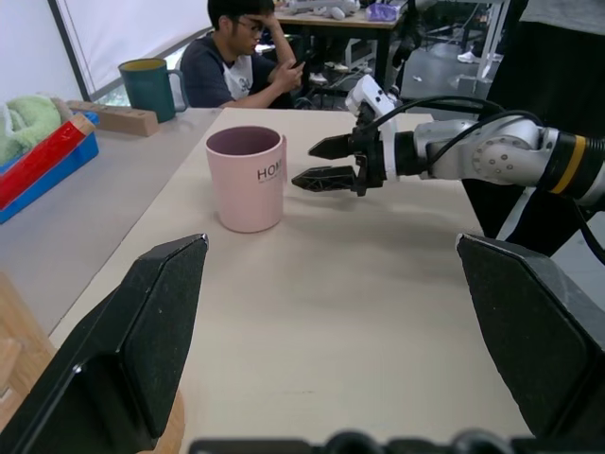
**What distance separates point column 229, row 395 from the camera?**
10.6 in.

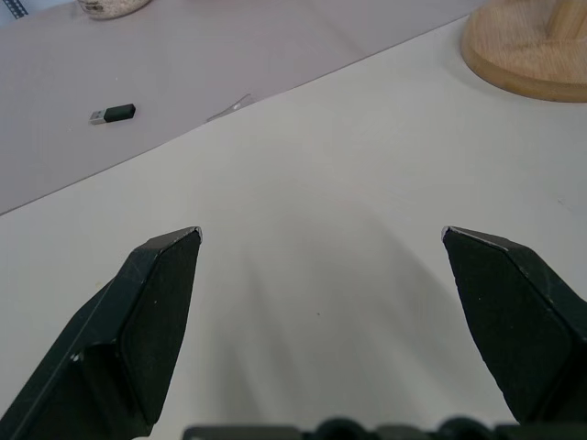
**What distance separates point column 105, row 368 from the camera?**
2.3 in.

